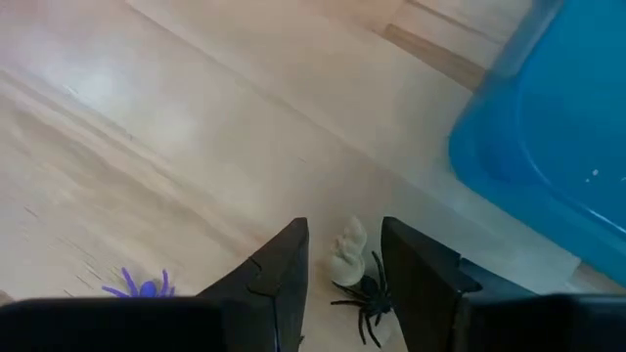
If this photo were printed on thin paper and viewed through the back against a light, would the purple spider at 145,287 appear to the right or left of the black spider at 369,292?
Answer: right
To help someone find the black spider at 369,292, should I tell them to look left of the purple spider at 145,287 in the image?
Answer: no
